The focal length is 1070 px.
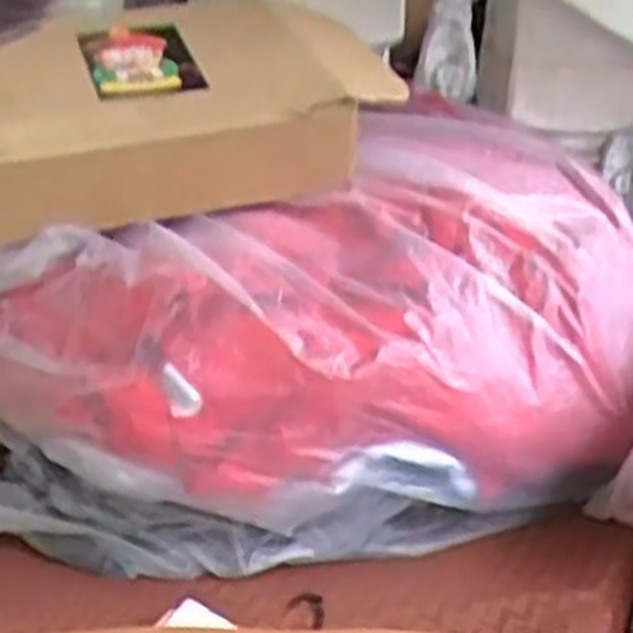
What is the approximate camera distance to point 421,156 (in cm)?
84.0

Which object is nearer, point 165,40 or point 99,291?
point 99,291

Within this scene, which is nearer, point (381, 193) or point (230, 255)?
point (230, 255)

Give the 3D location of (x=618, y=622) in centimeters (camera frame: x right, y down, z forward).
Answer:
(21.5, 21.7, 74.2)

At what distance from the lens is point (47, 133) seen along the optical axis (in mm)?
730

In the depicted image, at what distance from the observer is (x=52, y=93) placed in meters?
0.761

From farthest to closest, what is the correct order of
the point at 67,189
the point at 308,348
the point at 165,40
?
the point at 165,40 → the point at 67,189 → the point at 308,348

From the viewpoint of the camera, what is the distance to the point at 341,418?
674 mm

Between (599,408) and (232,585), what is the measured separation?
0.301 m

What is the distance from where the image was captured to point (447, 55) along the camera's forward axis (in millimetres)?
2271

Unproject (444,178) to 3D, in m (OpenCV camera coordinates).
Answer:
(0.097, -0.104, 0.813)

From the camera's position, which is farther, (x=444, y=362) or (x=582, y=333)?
(x=582, y=333)

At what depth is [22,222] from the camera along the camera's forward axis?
2.425 ft

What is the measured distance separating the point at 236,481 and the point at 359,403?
0.095m

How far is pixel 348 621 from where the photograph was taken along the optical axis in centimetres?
72.1

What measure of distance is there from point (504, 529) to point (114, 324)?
0.329 metres

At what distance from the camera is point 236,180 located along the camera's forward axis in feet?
2.548

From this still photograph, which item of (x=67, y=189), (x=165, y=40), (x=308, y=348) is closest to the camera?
(x=308, y=348)

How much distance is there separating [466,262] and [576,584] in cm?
24.5

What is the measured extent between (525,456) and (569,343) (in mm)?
88

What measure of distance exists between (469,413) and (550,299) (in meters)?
0.114

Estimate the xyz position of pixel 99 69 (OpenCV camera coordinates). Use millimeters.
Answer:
(-160, -181, 799)

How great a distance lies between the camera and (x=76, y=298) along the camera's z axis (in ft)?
2.306
